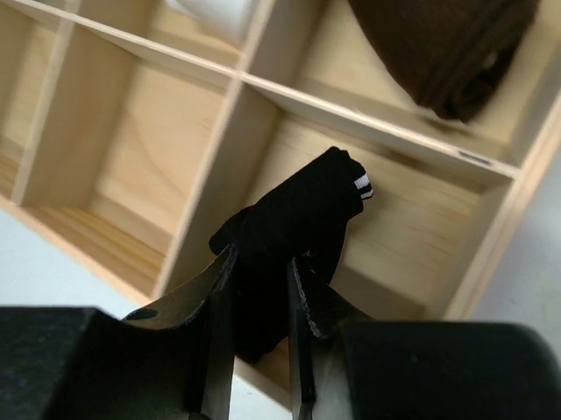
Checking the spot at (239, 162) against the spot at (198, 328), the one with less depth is the spot at (198, 328).
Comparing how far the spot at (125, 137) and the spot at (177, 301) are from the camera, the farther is the spot at (125, 137).
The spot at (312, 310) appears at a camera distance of 8 cm.
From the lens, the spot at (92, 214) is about 22 cm away.
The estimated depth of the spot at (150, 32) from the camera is 21 cm.
